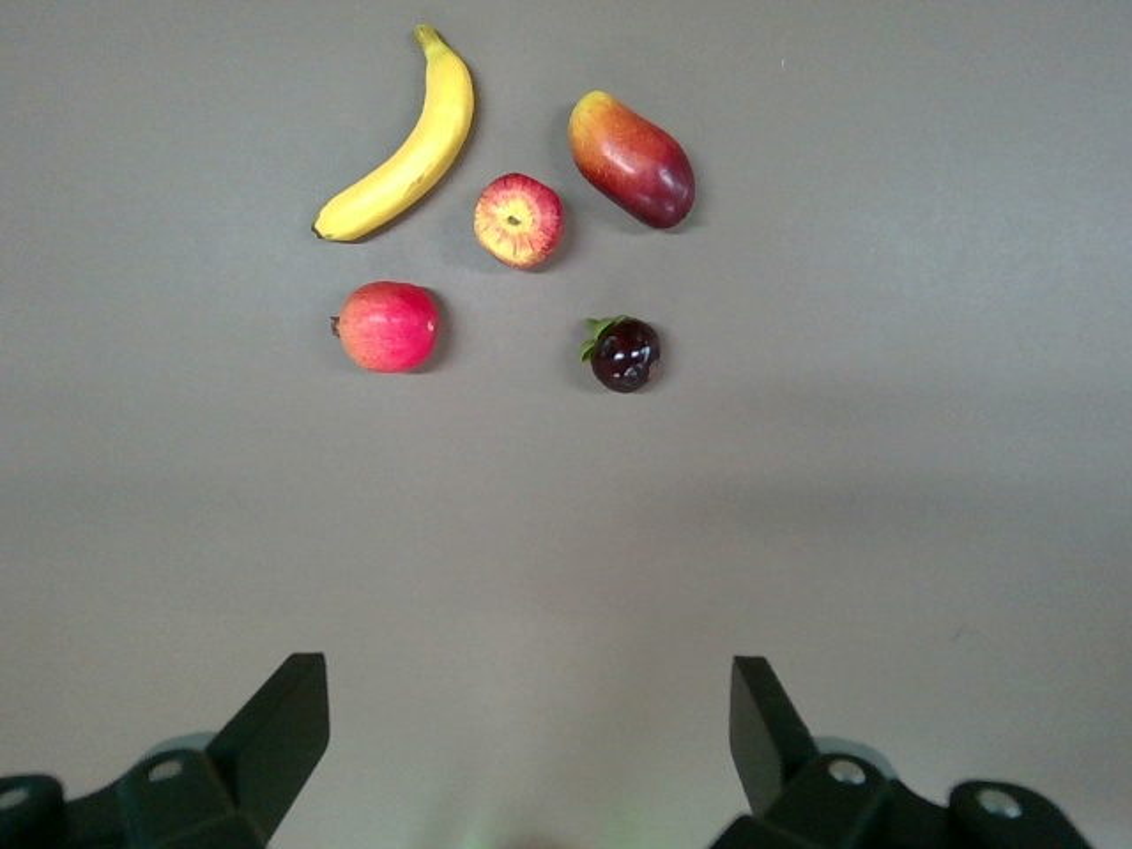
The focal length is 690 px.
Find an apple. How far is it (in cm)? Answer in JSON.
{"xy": [520, 221], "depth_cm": 52.7}
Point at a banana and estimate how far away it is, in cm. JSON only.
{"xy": [427, 154], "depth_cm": 54.9}
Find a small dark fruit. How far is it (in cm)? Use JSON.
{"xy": [623, 345], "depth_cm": 55.2}
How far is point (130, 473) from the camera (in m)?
0.647
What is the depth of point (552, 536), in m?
0.638
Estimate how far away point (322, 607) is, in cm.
66.3
